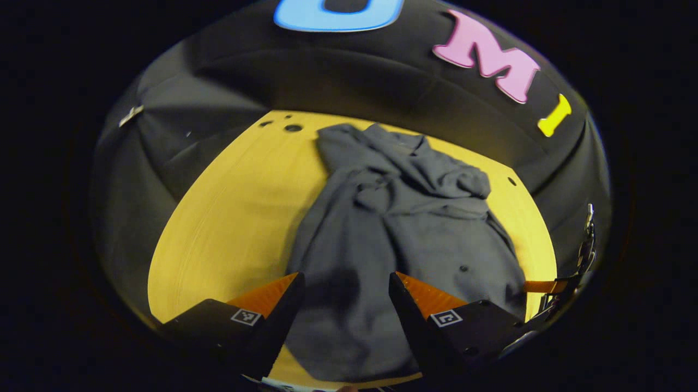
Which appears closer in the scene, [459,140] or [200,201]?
[200,201]

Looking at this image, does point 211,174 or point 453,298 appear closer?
point 453,298

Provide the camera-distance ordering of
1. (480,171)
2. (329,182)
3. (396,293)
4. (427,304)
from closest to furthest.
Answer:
(427,304) < (396,293) < (329,182) < (480,171)

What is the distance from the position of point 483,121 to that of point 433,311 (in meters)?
0.61

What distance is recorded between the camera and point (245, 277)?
17.1cm

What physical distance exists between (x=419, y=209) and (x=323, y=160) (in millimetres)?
214

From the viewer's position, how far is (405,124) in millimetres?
500

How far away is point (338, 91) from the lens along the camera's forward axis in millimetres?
410

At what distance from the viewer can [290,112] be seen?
1.668 ft

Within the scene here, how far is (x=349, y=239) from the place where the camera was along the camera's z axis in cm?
22.5

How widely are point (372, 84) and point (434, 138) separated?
1.018ft

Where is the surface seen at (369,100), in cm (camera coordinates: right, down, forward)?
(6.2, -33.1, 43.1)

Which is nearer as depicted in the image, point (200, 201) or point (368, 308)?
point (368, 308)

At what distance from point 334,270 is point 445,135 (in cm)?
58.9

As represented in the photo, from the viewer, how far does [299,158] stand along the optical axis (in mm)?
341

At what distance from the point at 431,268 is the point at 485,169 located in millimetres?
514

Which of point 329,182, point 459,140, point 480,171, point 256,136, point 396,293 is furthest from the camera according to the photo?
point 459,140

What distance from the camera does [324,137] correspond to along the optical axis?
0.33 metres

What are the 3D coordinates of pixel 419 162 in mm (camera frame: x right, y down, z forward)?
(133, -81, 305)

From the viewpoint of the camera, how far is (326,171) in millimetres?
326

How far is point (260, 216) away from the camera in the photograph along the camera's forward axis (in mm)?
237

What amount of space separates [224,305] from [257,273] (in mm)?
130

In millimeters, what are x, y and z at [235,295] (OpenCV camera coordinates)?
(-138, 134, 150)
